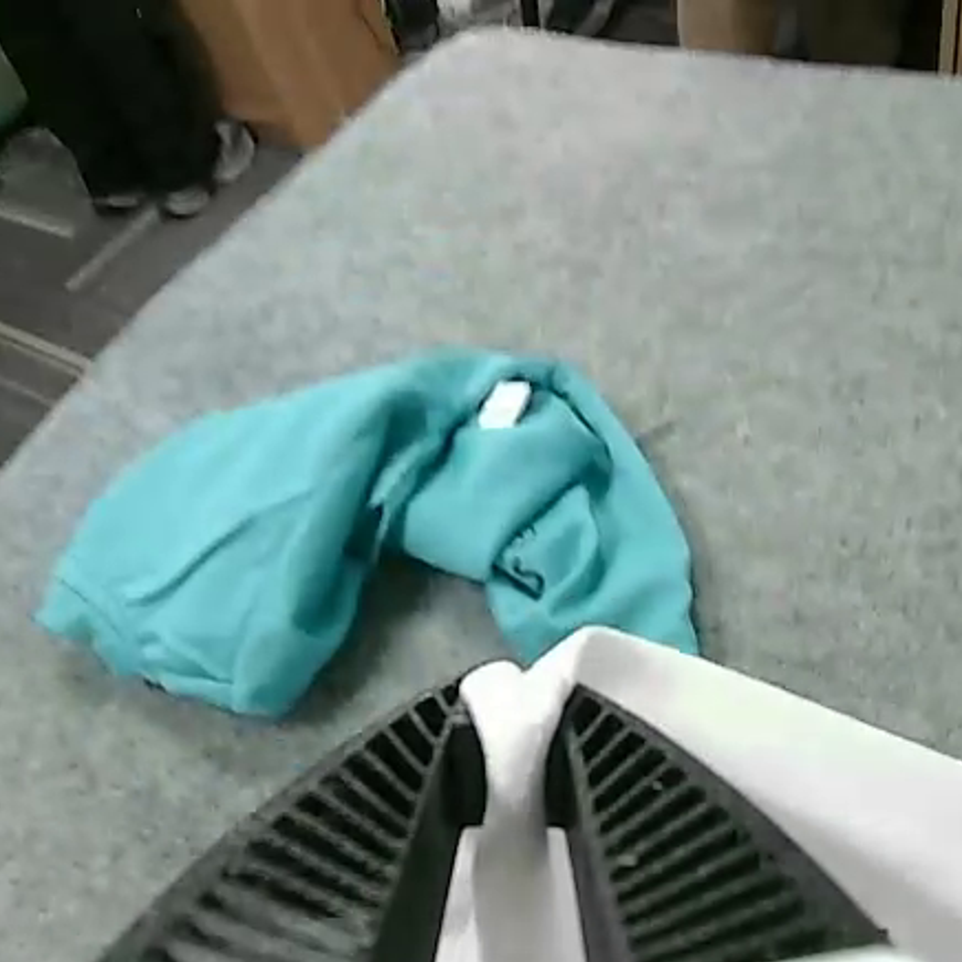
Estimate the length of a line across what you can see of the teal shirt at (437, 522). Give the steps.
Real size ≈ 21.4 cm
Opposite edges: (51, 582), (657, 489)
Size in the image = √((657 − 51)² + (582 − 489)²) = 613 px
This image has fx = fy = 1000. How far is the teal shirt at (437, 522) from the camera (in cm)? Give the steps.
Depth = focal length × real size / size in the image = 1000 × 21.4 / 613 = 34.9 cm
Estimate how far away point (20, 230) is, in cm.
200.4
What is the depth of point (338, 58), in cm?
187.8
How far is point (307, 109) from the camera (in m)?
1.856
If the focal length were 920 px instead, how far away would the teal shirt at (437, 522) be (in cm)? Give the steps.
Depth = focal length × real size / size in the image = 920 × 21.4 / 613 = 32.1 cm
